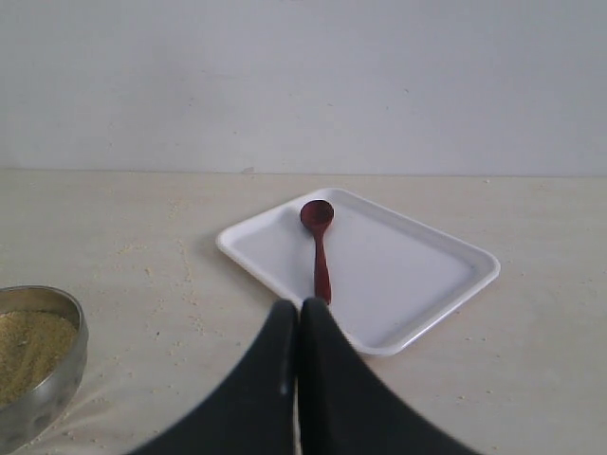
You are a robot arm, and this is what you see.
delta depth the point at (470, 212) vs the point at (398, 357)? Answer in millimeters. Roughly is fine. Number only.
195

delta depth the point at (55, 93) vs the point at (174, 404)? Answer in millimeters. Roughly is fine. Number only.
360

i need the depth for the point at (28, 224)
Answer in millimeters. Roughly is fine. Number only.
620

